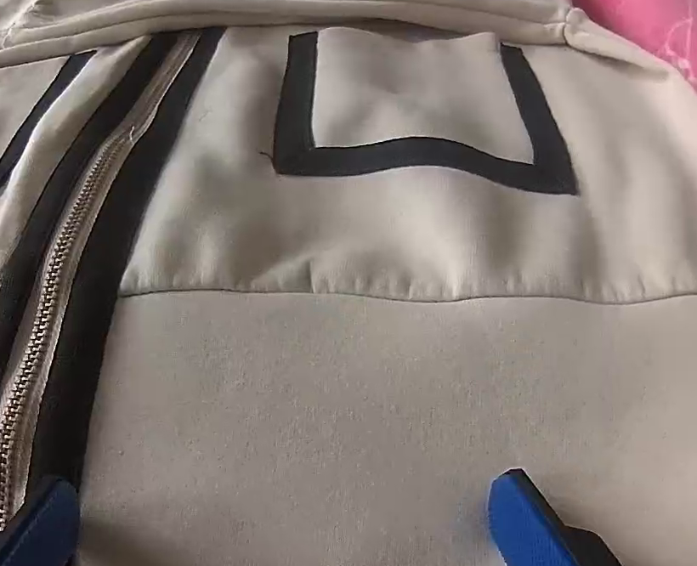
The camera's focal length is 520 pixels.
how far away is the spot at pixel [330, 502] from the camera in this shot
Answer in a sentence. Looking through the camera, the spot at pixel [330, 502] is about 10.7 cm away.
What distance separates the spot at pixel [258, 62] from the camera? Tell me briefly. The depth of the spot at pixel [258, 62] is 23.3 cm.
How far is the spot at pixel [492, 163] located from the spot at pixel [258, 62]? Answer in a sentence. The direct distance between the spot at pixel [492, 163] and the spot at pixel [258, 62] works out to 12.4 cm.
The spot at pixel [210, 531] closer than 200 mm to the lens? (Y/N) Y.
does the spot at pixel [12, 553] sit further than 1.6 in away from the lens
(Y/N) Y.
